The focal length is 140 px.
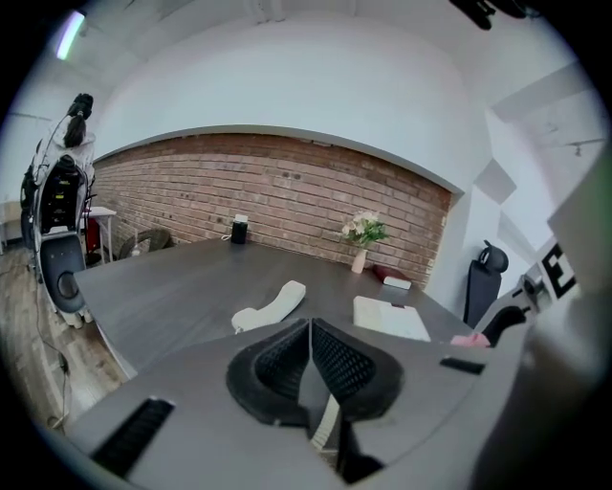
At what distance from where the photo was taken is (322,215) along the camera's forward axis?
0.839m

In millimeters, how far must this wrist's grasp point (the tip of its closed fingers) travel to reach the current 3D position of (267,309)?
204

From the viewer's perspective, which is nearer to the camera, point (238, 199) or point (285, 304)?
point (285, 304)

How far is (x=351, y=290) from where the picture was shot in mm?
511

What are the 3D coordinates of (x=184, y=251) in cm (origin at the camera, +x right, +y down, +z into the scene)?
(-48.5, 2.0, 46.1)

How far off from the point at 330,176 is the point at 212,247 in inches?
29.05

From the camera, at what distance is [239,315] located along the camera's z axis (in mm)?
203

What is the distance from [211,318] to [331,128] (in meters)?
0.900

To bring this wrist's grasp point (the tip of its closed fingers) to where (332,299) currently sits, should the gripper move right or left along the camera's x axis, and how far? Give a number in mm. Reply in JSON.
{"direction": "right", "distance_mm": 65}

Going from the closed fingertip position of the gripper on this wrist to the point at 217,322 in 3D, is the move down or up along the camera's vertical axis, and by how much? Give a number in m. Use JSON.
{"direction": "down", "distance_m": 0.088}

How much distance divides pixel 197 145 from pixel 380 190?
133.8 cm

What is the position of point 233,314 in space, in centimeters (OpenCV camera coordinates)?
(-15.2, 14.0, 25.9)

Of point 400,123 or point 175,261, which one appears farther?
point 400,123

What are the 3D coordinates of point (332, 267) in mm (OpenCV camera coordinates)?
(128, 114, 751)

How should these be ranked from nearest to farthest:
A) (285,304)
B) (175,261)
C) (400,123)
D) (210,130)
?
(285,304)
(175,261)
(400,123)
(210,130)

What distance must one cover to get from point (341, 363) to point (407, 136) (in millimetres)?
1020

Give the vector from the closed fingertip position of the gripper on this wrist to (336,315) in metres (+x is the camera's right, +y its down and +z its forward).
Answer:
(0.063, 0.123, 0.231)

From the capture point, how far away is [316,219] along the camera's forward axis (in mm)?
845

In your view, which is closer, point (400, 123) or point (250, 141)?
point (400, 123)

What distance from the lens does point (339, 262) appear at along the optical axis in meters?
0.877

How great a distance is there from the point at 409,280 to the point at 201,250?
100.4 cm

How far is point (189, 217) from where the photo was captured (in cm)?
88.1

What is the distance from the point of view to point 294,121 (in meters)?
0.623

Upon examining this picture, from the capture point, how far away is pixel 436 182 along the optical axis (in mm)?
703

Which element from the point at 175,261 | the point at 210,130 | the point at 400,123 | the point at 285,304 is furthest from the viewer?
the point at 210,130

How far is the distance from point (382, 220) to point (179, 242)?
1485 millimetres

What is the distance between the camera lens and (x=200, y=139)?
2.565 feet
